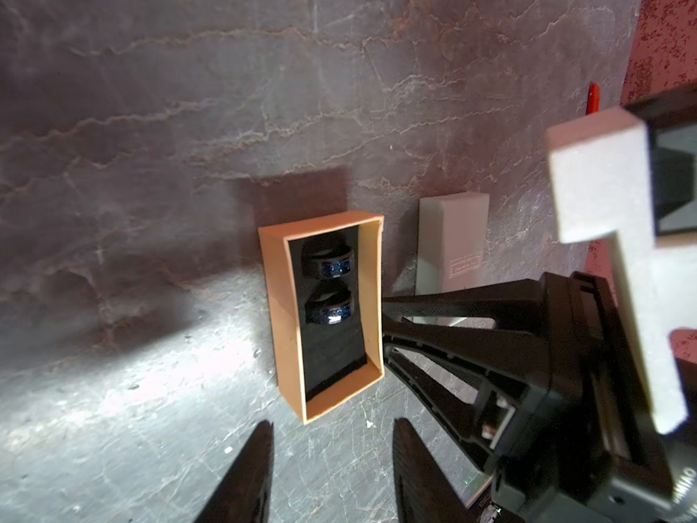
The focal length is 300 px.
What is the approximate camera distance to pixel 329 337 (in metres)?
0.14

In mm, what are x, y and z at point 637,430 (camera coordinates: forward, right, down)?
(94, 85, 47)

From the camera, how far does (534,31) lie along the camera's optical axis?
223 millimetres

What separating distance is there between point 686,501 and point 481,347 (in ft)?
0.23

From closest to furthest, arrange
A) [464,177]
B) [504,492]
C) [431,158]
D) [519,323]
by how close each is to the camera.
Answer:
[504,492]
[519,323]
[431,158]
[464,177]

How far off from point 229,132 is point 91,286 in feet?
0.22

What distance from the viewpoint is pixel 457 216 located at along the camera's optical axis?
18.2 cm

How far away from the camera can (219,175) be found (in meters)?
0.11

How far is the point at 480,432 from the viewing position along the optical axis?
0.14 m

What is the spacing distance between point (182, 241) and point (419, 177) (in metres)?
0.13

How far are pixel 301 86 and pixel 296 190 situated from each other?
0.127 ft

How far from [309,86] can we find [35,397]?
0.14 m

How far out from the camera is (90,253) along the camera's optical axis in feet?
0.30

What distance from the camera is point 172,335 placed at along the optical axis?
11.1 centimetres

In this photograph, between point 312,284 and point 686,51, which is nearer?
point 312,284

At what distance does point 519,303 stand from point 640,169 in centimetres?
7.7

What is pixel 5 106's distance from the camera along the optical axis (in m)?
0.07

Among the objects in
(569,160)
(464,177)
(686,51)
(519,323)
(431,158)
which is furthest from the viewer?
(686,51)

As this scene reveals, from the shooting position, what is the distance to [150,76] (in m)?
0.09

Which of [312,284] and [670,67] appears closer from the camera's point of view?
[312,284]

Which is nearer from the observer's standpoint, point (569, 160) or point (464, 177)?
point (569, 160)

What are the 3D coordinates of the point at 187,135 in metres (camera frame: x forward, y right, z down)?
(0.101, -0.055, -0.040)

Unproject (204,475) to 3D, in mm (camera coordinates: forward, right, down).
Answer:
(132, -64, 89)
